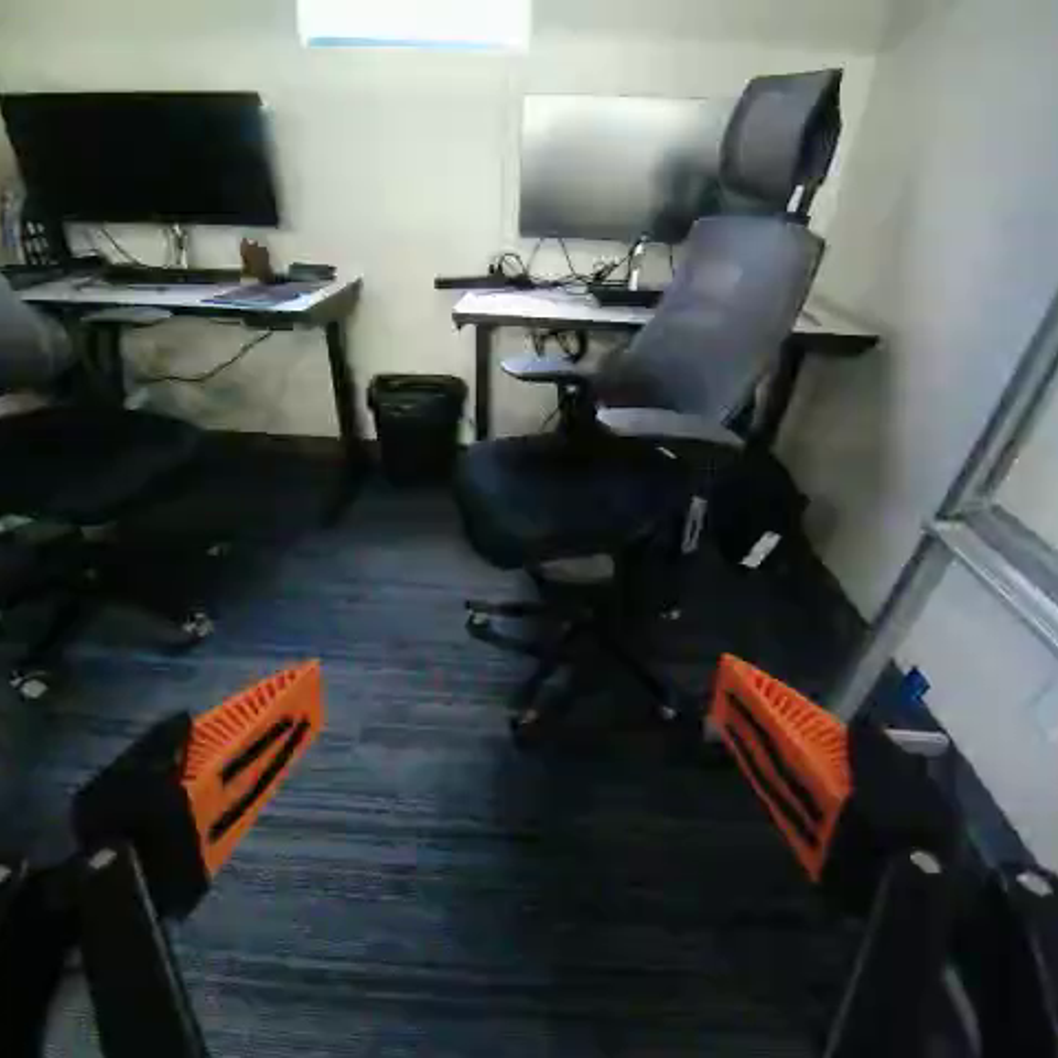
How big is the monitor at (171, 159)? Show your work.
Real size ≈ 78.9 cm
Opposite edges: (18, 159), (270, 159)
Size in the image = 270 - 18 = 252 px
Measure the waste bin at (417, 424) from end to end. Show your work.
Real size ≈ 42.7 cm
Opposite edges: (417, 375), (417, 483)
Size in the image = 483 - 375 = 108 px
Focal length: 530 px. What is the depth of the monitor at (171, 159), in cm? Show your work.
Depth = focal length * real size / size in the image = 530 * 78.9 / 252 = 165.9 cm
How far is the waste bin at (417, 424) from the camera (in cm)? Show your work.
Depth = focal length * real size / size in the image = 530 * 42.7 / 108 = 209.5 cm
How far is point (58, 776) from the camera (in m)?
1.099
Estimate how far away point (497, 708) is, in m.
1.302
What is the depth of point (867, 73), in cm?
157.1
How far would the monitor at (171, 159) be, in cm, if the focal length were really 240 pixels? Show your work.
Depth = focal length * real size / size in the image = 240 * 78.9 / 252 = 75.1 cm
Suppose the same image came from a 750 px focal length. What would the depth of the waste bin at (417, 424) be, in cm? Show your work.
Depth = focal length * real size / size in the image = 750 * 42.7 / 108 = 296.5 cm
